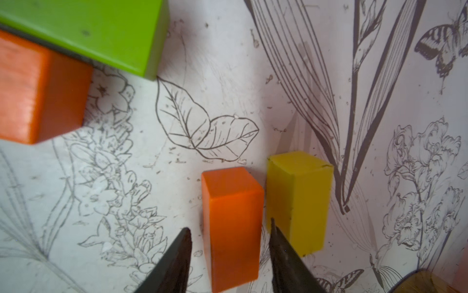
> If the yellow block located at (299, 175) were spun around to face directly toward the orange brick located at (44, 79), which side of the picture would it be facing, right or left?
left
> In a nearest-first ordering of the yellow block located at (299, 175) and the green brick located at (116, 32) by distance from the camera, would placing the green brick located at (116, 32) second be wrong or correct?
wrong
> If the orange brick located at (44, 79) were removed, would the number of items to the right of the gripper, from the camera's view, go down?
no
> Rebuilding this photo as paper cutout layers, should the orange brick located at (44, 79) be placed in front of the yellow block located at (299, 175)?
yes
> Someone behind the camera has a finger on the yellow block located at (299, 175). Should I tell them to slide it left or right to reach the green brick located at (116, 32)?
left
